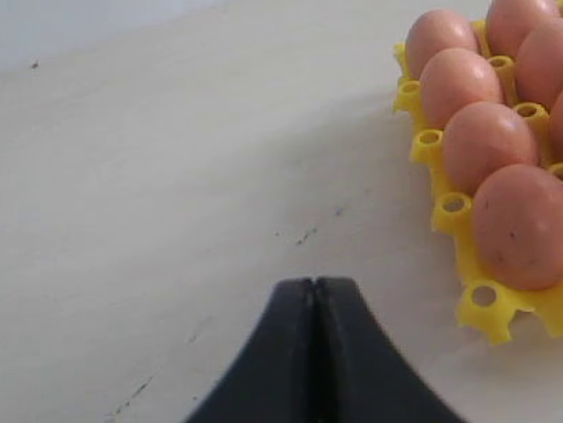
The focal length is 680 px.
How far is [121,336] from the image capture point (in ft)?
1.177

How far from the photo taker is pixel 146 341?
13.81 inches

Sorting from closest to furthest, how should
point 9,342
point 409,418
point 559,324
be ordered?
point 409,418
point 559,324
point 9,342

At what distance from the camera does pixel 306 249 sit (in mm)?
366

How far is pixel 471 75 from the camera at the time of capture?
1.069ft

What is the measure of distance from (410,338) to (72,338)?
17.5 cm

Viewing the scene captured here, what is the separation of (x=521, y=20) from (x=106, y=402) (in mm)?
282

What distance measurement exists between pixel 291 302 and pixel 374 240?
0.836ft

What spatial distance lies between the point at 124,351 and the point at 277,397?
0.927ft

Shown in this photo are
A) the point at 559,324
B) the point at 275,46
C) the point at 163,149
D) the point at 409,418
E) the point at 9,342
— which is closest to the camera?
the point at 409,418

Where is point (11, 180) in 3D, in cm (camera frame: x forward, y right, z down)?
(51.0, -19.7, -2.4)

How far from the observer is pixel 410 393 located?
0.270ft

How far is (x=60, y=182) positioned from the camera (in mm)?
488

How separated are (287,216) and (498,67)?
0.141 m

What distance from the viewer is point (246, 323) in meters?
0.341

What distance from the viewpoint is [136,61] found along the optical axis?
0.608 m

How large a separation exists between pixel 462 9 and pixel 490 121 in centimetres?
26.8

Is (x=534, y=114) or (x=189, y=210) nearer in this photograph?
(x=534, y=114)

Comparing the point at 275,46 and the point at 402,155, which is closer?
the point at 402,155

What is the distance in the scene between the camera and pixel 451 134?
304mm

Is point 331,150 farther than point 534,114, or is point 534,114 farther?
point 331,150

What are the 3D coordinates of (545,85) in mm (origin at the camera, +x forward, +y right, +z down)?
(322, 127, -60)

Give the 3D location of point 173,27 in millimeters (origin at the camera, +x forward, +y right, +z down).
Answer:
(647, -104, -177)
